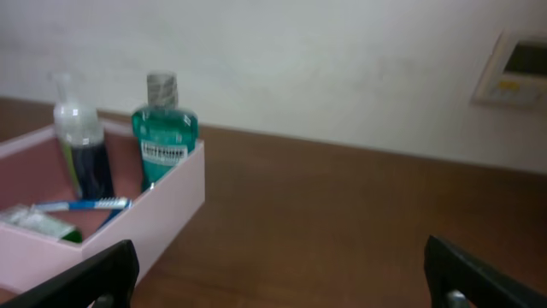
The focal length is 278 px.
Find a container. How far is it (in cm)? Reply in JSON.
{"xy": [162, 205], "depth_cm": 28.7}
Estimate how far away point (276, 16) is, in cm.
52.7
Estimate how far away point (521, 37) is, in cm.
48.2
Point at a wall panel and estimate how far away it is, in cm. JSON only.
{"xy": [517, 63], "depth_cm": 50.0}
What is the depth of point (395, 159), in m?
0.580
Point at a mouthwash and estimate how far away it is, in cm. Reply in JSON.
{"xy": [164, 136], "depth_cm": 32.1}
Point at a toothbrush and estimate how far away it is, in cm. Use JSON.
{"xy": [81, 205], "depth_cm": 34.3}
